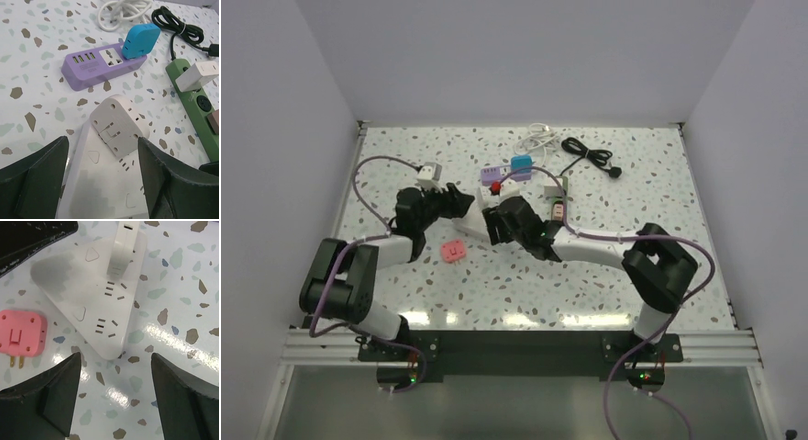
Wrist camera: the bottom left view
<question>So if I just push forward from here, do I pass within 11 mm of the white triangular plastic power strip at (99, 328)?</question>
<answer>no</answer>
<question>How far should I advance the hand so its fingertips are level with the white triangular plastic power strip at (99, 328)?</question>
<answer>4.8 cm</answer>
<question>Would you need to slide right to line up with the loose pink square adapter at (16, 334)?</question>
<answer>no</answer>
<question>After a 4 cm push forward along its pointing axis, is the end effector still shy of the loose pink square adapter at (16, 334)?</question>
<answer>yes</answer>
